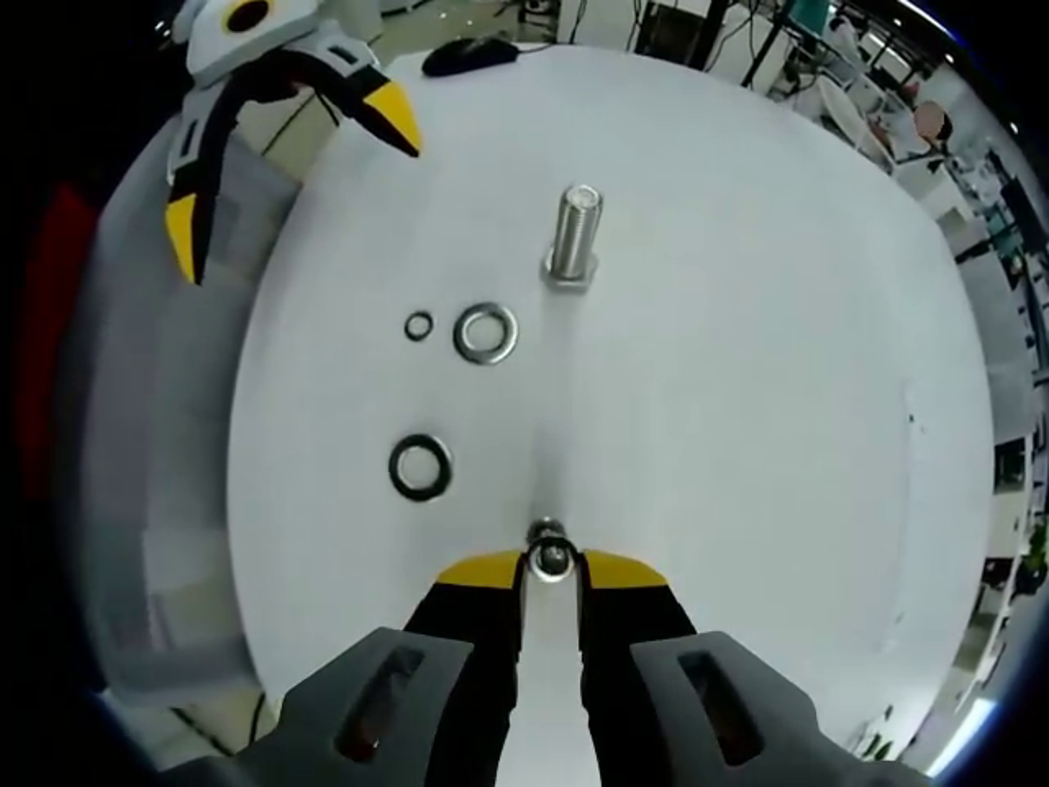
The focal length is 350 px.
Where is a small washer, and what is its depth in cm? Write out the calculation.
Pixel: (479, 356)
Edges: (453, 333), (517, 333)
Size in the image = 517 - 453 = 64 px
Real size ~ 3.6 cm
Distance from the camera = focal length * real size / size in the image = 350 * 3.6 / 64 = 19.7 cm
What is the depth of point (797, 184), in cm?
23.6
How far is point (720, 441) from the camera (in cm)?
18.2
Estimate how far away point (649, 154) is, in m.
0.226
